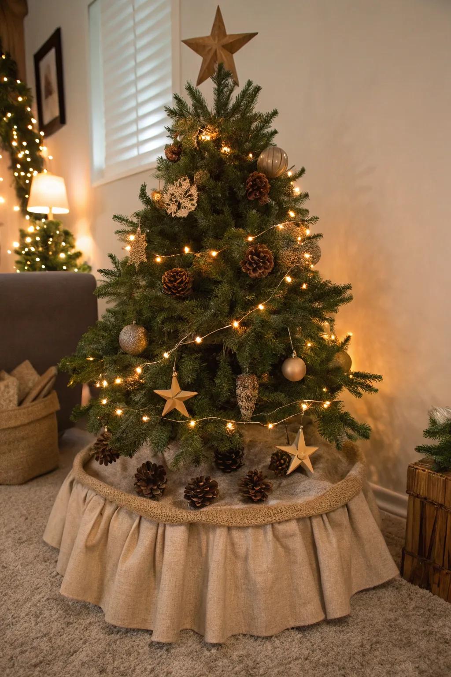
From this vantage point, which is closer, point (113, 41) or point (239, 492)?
point (239, 492)

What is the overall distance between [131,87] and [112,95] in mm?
230

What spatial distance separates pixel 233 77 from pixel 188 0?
47.0 inches

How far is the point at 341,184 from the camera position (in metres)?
1.57

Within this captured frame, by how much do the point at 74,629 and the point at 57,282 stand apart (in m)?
1.44

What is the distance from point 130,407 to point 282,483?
1.54 ft

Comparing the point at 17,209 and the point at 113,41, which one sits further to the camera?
the point at 17,209

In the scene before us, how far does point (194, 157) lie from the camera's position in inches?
47.3

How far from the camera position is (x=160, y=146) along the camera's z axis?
7.79 feet

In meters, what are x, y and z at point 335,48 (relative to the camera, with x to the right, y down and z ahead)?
(0.39, -1.02, 1.52)

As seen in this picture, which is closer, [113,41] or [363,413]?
[363,413]

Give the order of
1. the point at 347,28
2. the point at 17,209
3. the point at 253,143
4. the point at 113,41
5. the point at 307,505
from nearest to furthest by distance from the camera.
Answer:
the point at 307,505, the point at 253,143, the point at 347,28, the point at 113,41, the point at 17,209

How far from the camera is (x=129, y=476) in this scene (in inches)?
48.5

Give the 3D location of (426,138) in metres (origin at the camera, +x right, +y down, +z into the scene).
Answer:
(0.61, -0.61, 1.31)

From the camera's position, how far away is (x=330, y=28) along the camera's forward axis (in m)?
1.53

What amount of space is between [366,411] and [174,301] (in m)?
0.86

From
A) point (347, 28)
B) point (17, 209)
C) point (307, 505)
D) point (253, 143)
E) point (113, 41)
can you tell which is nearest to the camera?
point (307, 505)

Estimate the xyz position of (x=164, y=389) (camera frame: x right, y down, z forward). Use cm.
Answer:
(-17, 14, 116)

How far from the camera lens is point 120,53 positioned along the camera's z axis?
262 cm

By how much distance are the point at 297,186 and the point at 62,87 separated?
240cm

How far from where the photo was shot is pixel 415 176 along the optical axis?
53.0 inches

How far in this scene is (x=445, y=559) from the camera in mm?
1068

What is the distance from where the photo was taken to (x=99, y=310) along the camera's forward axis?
2.75 meters
